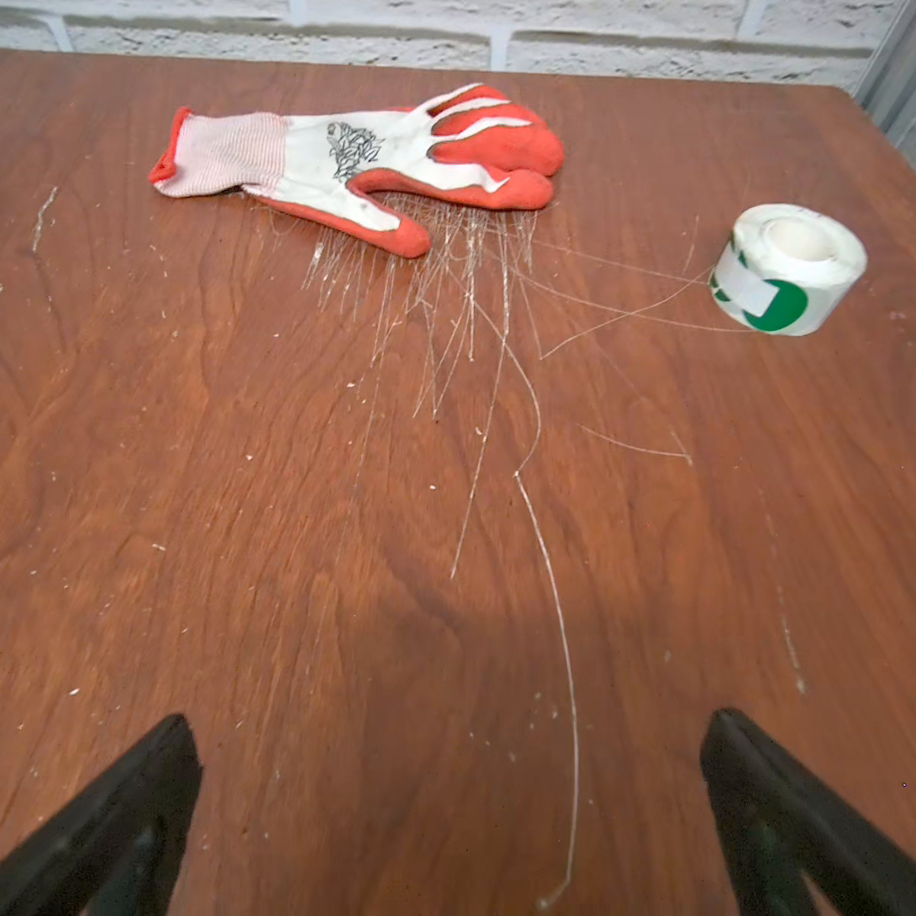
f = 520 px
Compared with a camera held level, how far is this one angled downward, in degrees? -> 57
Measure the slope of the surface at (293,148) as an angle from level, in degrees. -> 7
